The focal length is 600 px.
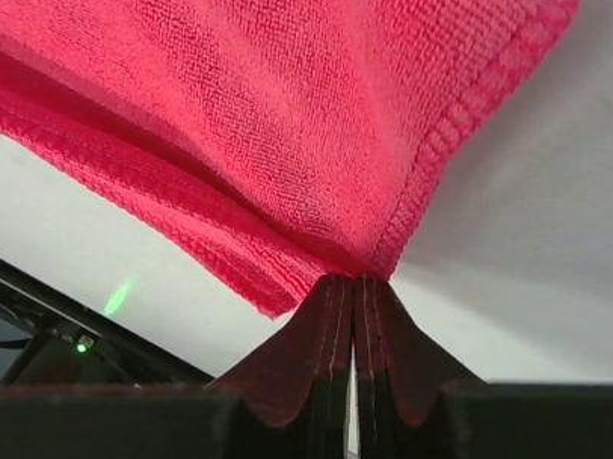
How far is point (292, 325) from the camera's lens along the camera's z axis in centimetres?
10.7

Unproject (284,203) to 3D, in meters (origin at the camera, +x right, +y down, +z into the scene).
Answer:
(-0.005, -0.007, 0.148)

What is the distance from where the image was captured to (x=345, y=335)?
105mm

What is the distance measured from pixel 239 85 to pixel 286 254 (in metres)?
0.048

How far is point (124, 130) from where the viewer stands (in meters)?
0.163

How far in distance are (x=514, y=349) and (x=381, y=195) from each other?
0.246 ft

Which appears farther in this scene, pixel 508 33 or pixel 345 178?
pixel 345 178

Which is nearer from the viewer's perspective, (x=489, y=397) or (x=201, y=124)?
(x=489, y=397)

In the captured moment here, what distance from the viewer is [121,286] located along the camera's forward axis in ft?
0.920

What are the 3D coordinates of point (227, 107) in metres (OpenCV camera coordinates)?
(-0.018, -0.028, 0.137)

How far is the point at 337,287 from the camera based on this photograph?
5.16 inches

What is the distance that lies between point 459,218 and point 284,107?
1.87 inches

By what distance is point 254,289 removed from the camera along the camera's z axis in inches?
7.19

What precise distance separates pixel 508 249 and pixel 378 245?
0.031m

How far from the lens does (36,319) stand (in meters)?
0.342

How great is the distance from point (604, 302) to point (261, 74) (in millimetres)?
96

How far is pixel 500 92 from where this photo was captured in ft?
0.316

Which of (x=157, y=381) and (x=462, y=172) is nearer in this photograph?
(x=462, y=172)

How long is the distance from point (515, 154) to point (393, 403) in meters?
0.065

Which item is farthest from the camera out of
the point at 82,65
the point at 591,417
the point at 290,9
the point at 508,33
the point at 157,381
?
the point at 157,381

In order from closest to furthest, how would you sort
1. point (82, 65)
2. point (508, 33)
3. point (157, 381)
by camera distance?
point (508, 33) < point (82, 65) < point (157, 381)

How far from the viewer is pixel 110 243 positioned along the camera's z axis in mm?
245

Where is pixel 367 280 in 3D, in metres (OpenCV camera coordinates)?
(0.014, 0.012, 0.137)
